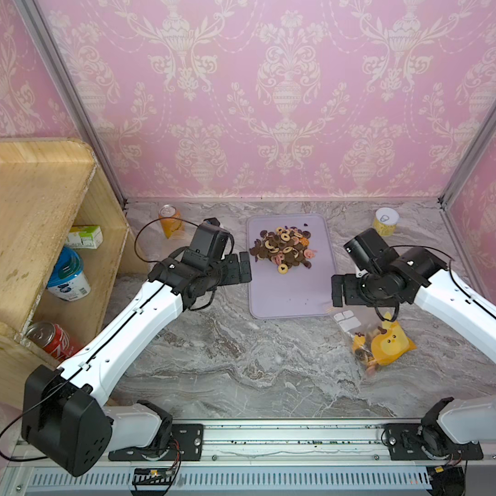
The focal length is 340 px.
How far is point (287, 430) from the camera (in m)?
0.788
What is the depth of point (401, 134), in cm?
105.5
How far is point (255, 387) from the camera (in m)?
0.832
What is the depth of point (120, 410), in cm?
56.3
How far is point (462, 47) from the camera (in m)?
0.855
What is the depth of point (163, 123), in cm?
102.9
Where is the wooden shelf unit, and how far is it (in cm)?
(43, 238), 58.3 cm
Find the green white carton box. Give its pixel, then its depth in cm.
(88, 237), 79.4 cm
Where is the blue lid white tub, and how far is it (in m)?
(67, 282), 0.684 m
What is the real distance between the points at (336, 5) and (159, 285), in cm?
73.8
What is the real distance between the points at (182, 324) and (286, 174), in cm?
59.5
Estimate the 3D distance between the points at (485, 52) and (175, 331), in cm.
108.4
